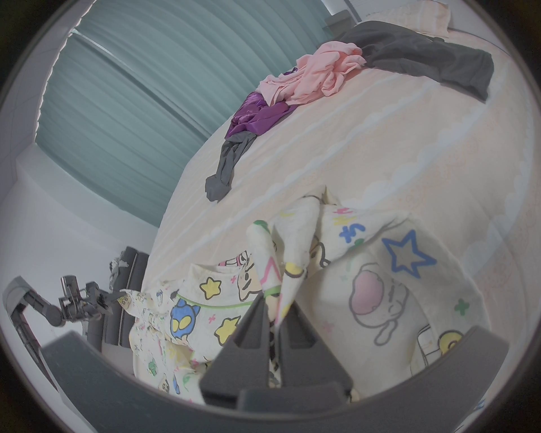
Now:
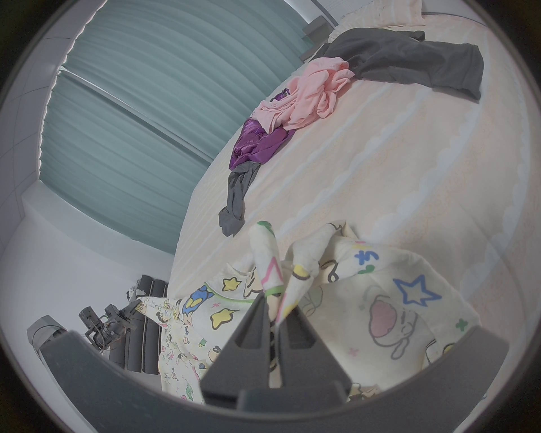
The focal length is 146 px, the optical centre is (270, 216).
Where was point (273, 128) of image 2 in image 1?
[275, 101]
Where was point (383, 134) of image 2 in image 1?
[385, 112]
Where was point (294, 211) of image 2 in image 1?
[283, 176]
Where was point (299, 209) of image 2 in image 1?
[288, 174]
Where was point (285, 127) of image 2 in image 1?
[287, 102]
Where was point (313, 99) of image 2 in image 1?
[320, 75]
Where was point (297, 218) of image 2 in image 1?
[285, 183]
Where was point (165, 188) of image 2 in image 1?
[159, 159]
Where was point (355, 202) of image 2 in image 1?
[347, 168]
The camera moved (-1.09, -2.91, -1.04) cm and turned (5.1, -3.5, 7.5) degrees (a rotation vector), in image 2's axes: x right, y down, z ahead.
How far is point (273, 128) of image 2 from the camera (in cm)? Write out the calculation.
In image 1: (275, 101)
Lens distortion: too large to triangulate
Estimated depth ≈ 30.8 cm
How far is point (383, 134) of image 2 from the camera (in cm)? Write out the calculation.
In image 1: (385, 112)
Lens distortion: too large to triangulate
Estimated depth ≈ 13.1 cm
